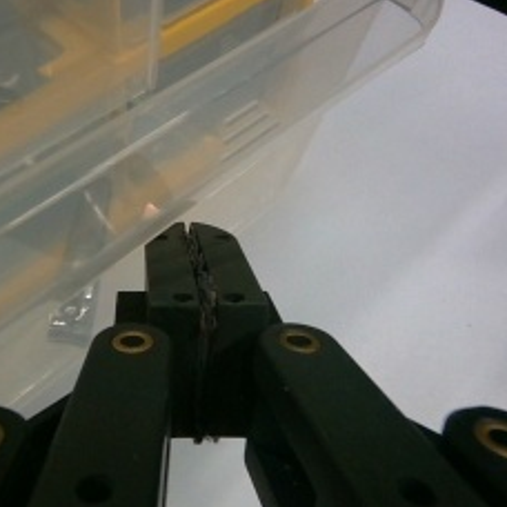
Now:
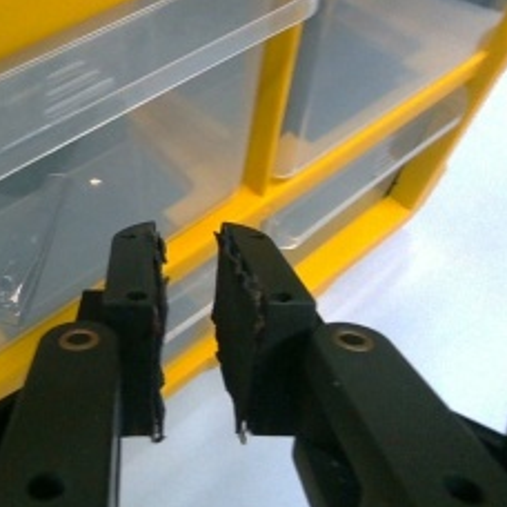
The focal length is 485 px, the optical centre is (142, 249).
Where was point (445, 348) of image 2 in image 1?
[306, 221]
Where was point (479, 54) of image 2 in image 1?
out of view
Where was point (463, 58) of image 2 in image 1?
out of view
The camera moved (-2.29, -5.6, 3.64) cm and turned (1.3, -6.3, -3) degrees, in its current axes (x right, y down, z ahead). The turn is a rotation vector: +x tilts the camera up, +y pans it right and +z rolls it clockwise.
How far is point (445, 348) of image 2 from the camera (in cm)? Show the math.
Same point in image 1: (306, 221)
Lens distortion: small
Corrected for the turn = (306, 221) rotated by (-1.3, 6.3, 3) degrees = (369, 241)
Disparity in y = 241 - 348 = -107 px
Pixels from centre = 241 - 249 = -8 px
Depth = (focal length * move down - pixels from centre * move ahead) / disparity = (485 * (-5.6) - (-8) * 3.64) / (-107) = (-2716 - (-29.12)) / (-107) = -2686.88 / (-107) = 25.1 cm
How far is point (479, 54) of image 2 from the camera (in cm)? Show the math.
Same point in image 1: out of view, so can't triangulate
Depth: about 19.0 cm
